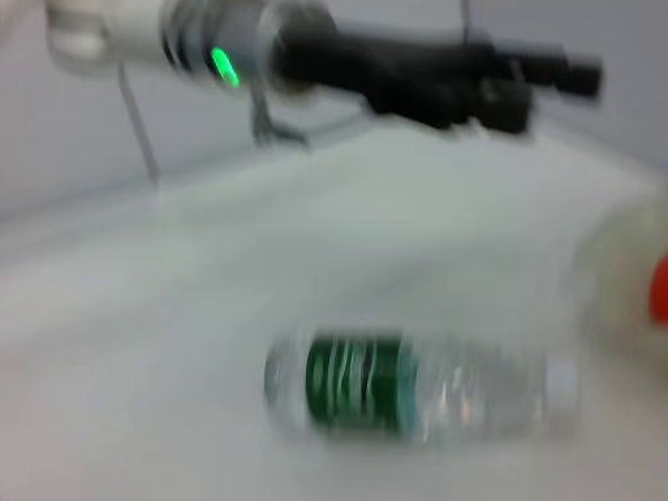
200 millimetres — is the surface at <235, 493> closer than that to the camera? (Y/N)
N
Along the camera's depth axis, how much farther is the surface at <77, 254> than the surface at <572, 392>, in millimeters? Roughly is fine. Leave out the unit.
332
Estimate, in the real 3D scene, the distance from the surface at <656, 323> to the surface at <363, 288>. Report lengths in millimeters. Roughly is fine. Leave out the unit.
219
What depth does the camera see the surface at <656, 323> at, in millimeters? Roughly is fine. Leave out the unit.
500
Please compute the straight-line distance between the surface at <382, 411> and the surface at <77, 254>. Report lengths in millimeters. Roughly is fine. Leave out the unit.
428
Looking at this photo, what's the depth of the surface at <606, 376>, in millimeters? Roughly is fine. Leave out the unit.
489
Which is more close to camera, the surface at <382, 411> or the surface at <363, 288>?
surface at <382, 411>
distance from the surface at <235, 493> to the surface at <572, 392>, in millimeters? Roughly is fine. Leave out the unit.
198
